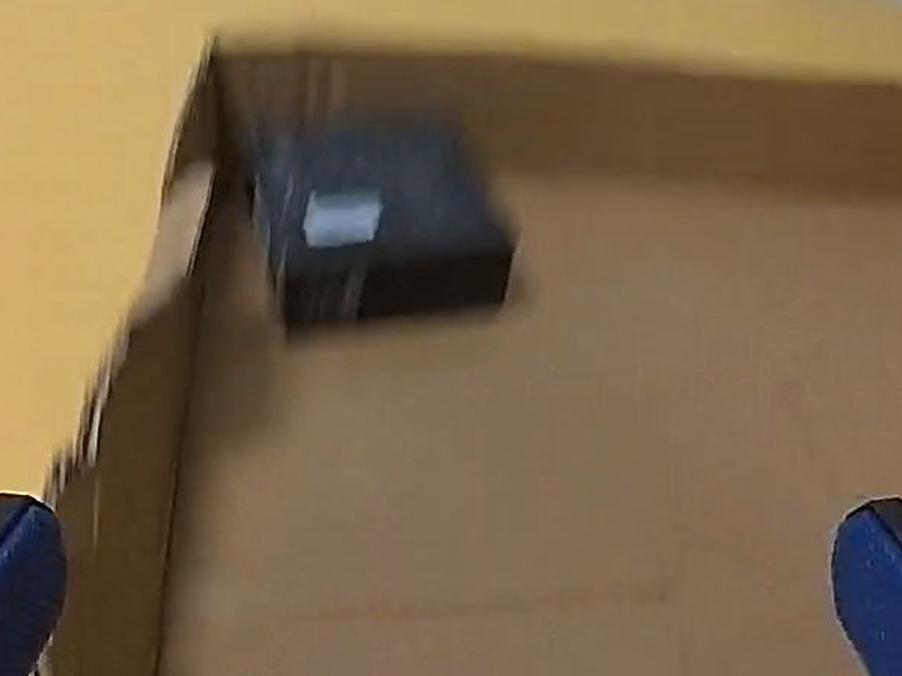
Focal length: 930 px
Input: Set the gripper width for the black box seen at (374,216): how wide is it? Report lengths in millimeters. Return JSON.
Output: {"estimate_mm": 101}
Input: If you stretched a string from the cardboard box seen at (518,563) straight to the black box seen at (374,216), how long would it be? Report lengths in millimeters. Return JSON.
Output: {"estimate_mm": 157}
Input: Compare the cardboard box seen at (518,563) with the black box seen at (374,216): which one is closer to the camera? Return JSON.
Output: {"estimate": "cardboard box"}
